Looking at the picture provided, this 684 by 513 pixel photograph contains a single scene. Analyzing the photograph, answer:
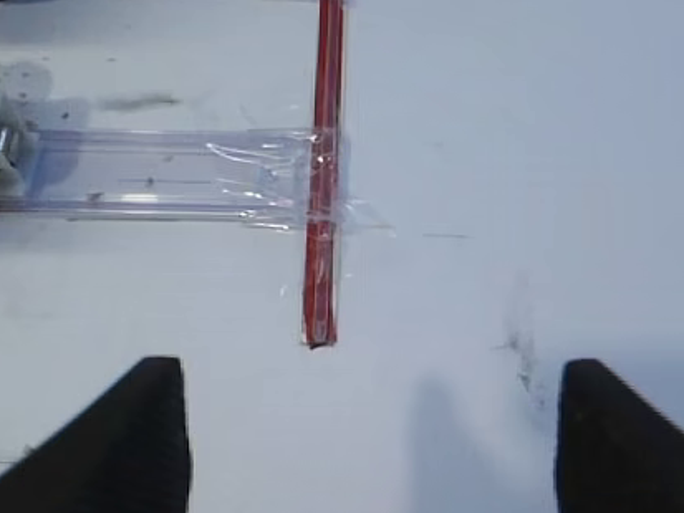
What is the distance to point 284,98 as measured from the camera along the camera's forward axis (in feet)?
1.06

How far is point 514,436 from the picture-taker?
27.1cm

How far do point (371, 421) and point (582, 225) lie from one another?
0.11 meters

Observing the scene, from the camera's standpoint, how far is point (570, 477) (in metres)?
0.11

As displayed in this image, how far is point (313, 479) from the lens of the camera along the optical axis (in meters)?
0.27

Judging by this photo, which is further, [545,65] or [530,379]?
[545,65]

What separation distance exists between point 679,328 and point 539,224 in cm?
6.1

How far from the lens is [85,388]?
27.9 centimetres

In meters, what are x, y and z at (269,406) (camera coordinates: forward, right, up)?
(0.275, -0.024, -0.050)

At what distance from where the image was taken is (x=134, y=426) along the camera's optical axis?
9.8 cm

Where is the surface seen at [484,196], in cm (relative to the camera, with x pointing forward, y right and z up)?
(30.5, 5.4, 2.3)

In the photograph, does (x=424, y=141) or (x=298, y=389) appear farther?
(x=424, y=141)

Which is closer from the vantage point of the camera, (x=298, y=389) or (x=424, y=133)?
(x=298, y=389)

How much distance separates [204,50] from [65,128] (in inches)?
2.49

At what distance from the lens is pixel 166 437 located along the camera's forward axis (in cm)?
11.0

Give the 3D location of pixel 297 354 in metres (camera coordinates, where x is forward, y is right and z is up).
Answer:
(0.282, -0.015, -0.034)

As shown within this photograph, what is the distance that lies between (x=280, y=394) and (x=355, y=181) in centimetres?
8.5

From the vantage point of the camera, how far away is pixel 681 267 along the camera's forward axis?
29.3cm

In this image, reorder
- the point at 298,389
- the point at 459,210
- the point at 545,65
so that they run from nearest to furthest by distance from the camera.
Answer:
the point at 298,389
the point at 459,210
the point at 545,65

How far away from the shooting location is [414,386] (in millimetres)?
277

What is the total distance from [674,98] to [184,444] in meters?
0.27

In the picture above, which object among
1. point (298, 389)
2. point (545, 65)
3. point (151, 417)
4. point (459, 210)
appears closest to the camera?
point (151, 417)

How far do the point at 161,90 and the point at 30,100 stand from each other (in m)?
0.05
